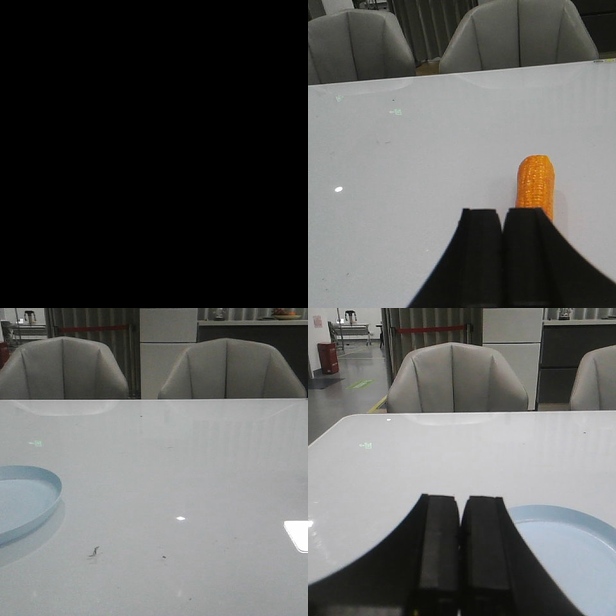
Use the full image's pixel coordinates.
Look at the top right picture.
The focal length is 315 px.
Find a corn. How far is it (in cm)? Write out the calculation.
Pixel: (535, 183)
Edges: (517, 186), (554, 188)
Apparent span = sqrt((554 - 517)^2 + (188 - 186)^2) = 37 px
Actual span ≈ 4.1 cm
Depth = focal length * actual span / apparent span = 315 * 4.1 / 37 = 34.9 cm
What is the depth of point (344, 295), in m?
0.29
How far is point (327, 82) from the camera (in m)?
1.16
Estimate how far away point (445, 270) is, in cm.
8.3
